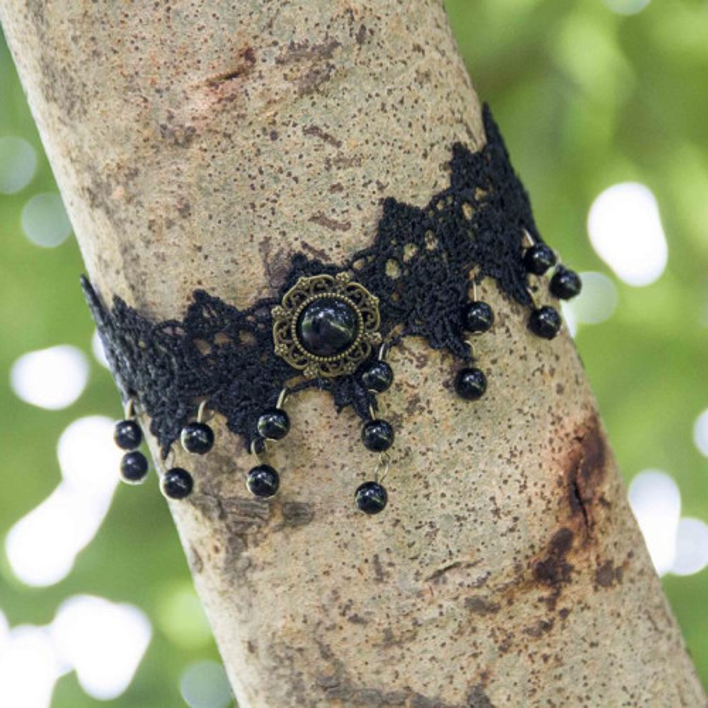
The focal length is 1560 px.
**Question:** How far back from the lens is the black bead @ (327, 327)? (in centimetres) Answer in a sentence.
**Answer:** In this image, the depth of the black bead @ (327, 327) is roughly 36.2 centimetres.

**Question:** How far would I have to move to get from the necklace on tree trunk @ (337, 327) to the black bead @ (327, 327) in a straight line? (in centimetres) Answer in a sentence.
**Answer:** Measured point to point, the necklace on tree trunk @ (337, 327) and the black bead @ (327, 327) are 0.2 centimetres apart.

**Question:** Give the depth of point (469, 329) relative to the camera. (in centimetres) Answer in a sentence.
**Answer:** The estimated depth of point (469, 329) from the camera is 36.7 centimetres.

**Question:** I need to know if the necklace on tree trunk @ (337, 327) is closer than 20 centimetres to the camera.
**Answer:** nope

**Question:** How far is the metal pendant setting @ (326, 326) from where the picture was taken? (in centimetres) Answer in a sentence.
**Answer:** The metal pendant setting @ (326, 326) sits 36.0 centimetres from the camera.

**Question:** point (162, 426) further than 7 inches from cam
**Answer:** yep

